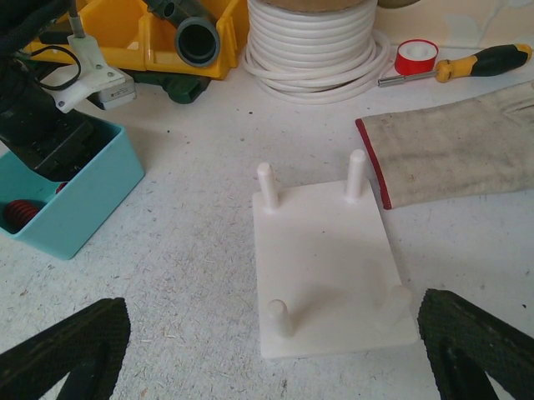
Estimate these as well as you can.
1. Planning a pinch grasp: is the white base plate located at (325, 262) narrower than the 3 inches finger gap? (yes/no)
no
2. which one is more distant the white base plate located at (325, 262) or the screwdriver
screwdriver
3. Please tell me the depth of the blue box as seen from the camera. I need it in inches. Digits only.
12.3
